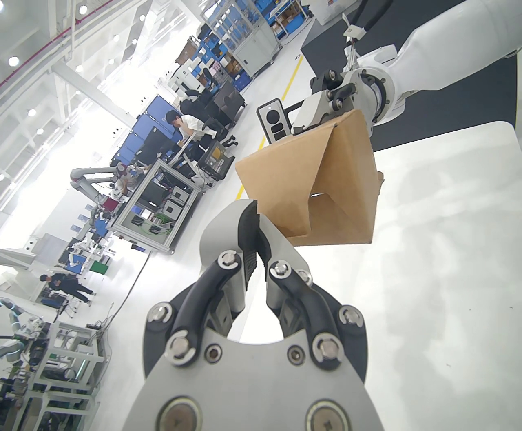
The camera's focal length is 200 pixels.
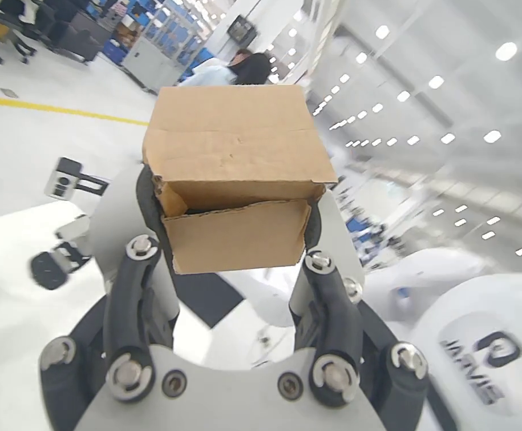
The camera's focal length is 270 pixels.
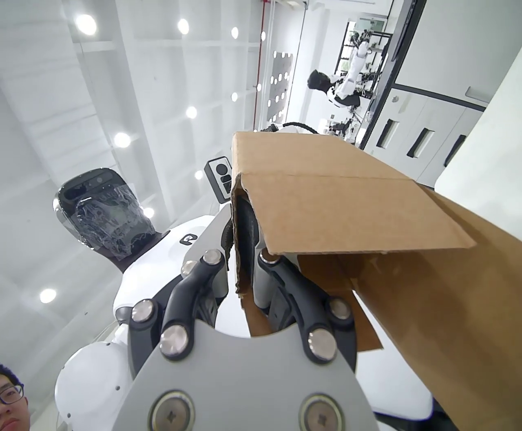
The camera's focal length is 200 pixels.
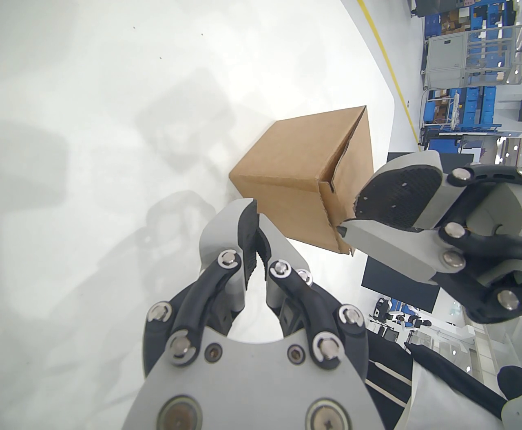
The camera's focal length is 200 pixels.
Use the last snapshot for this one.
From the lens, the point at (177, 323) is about 65 millimeters away.
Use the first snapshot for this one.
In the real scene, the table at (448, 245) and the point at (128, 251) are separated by 6229 millimeters, point to point.
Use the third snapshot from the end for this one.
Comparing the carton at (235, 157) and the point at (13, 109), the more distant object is the point at (13, 109).
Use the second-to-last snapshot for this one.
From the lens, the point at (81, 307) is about 3416 millimeters away.
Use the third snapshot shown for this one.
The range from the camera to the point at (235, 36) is 4633 millimeters.
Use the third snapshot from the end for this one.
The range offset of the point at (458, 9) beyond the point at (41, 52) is 2354 millimeters.
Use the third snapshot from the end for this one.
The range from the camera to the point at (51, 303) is 521 millimeters.
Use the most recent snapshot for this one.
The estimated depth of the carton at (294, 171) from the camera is 125 millimeters.
